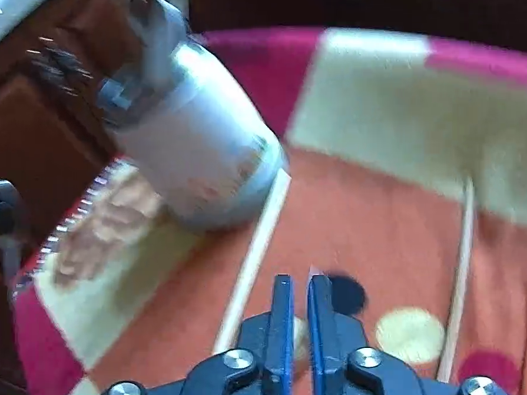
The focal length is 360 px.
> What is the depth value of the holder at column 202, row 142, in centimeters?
~22.6 centimeters.
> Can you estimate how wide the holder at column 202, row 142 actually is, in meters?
~0.093 meters.
